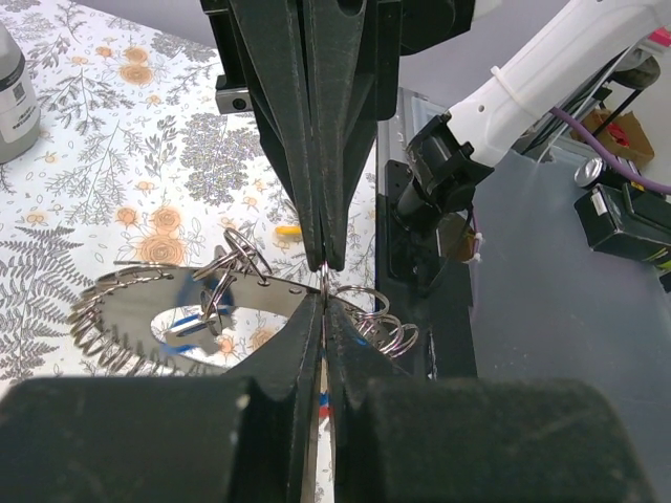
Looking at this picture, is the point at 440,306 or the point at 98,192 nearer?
the point at 98,192

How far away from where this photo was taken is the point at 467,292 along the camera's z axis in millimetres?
518

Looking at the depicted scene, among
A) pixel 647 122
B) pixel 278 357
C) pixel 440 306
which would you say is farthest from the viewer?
pixel 647 122

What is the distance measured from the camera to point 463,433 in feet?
0.102

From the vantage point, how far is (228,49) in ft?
0.553

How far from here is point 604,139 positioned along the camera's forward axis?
7.176ft

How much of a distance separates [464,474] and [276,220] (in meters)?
0.465

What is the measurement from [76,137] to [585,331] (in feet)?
2.236

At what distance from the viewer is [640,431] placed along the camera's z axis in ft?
1.606

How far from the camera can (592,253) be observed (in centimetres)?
64.8

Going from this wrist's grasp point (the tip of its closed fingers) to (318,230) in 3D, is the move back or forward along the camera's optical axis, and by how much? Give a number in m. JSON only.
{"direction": "back", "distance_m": 0.020}

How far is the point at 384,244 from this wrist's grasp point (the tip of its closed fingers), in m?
0.376

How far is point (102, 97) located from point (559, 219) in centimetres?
69.2

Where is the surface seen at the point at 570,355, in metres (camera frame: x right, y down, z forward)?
(0.311, 0.128, 0.519)

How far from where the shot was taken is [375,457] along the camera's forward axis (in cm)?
3.3

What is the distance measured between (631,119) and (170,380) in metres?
3.087

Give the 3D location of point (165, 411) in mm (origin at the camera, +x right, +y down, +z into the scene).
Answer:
(-13, 12, 32)

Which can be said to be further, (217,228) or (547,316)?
(547,316)

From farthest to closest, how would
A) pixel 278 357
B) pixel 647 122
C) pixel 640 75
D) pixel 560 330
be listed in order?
pixel 647 122 > pixel 640 75 > pixel 560 330 > pixel 278 357

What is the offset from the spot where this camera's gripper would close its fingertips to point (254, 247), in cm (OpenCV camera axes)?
(-7.8, -2.6, 29.7)

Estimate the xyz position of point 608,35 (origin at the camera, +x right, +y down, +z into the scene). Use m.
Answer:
(0.225, -0.176, 0.325)

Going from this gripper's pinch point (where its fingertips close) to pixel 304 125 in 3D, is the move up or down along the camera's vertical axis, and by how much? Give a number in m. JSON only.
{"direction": "up", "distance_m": 0.057}

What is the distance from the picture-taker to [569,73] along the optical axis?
1.159 feet

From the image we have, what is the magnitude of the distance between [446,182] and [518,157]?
0.368m

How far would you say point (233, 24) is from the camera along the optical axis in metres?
0.151

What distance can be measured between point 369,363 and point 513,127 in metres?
0.385
